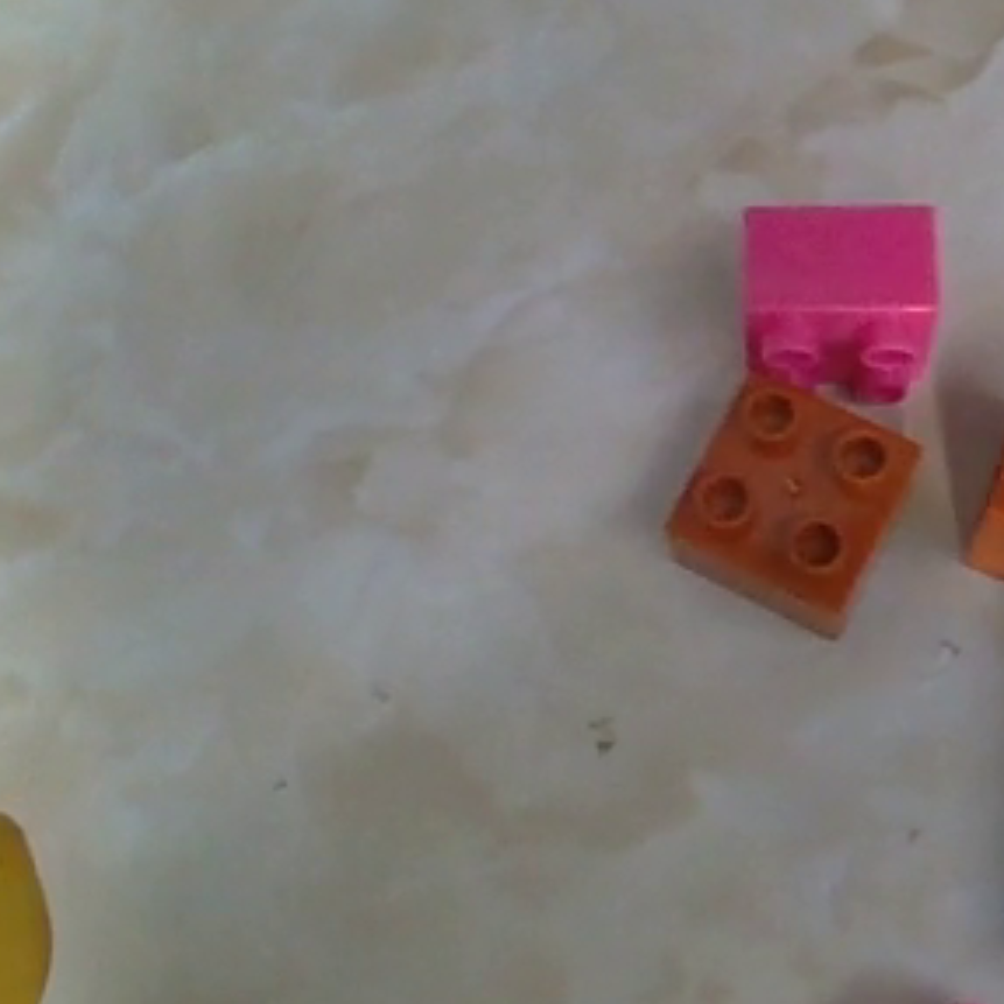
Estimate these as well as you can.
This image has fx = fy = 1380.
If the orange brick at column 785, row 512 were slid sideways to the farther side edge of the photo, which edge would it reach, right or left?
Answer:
left
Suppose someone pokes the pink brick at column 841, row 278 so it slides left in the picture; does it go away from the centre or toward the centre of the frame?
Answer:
toward the centre
